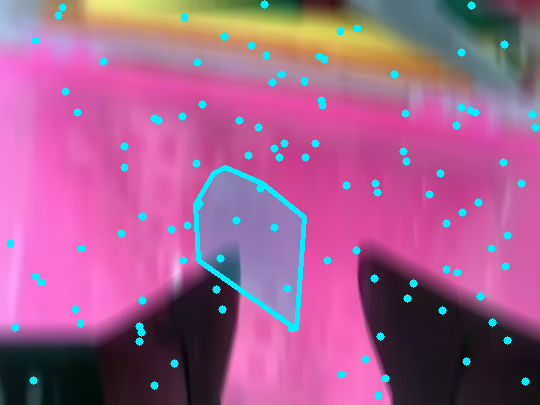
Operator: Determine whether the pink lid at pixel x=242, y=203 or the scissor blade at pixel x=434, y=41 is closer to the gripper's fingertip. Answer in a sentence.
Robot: For the pink lid at pixel x=242, y=203 versus the scissor blade at pixel x=434, y=41, the item nearer the tool tip is the pink lid.
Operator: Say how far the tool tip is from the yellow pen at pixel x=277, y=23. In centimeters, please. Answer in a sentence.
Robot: Right now, the yellow pen at pixel x=277, y=23 is 8.7 centimetres from the gripper tips.
